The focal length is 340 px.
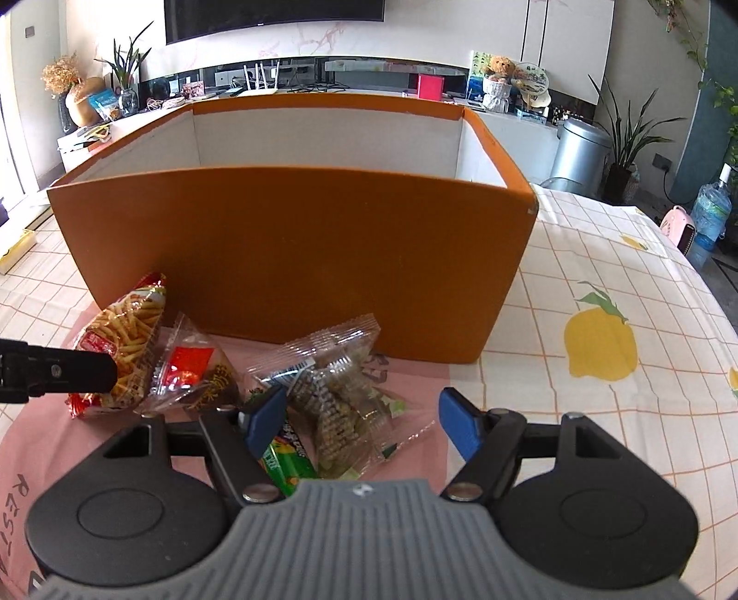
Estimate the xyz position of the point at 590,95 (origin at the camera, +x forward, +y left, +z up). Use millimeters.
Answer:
(1281, -1198, 1147)

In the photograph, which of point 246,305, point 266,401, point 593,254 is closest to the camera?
point 266,401

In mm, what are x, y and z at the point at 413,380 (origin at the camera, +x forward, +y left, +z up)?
(197, -27, -40)

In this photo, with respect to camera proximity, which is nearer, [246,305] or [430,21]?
[246,305]

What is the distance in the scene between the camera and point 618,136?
48.33 inches

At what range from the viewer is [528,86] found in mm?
1291

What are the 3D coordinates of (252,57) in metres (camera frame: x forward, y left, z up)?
(1.404, 0.602, 1.352)

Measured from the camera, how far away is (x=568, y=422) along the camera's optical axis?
0.078 metres

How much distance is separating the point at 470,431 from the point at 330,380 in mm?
71

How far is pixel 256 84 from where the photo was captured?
4.816ft

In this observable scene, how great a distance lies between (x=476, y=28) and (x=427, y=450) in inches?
71.95

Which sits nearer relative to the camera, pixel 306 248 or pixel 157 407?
pixel 157 407

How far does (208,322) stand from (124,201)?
94 mm

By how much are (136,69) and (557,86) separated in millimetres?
2406

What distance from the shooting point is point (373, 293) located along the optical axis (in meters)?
0.176

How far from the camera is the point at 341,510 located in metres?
0.052

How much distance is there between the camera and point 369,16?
115.3 cm

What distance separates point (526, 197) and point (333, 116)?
240mm

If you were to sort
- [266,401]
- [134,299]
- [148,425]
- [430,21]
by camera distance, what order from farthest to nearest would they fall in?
1. [430,21]
2. [134,299]
3. [266,401]
4. [148,425]

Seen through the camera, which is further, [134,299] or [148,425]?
[134,299]

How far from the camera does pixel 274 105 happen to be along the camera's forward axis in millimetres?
291

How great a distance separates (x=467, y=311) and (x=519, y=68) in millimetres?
1755

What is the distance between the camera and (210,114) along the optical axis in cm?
29.8
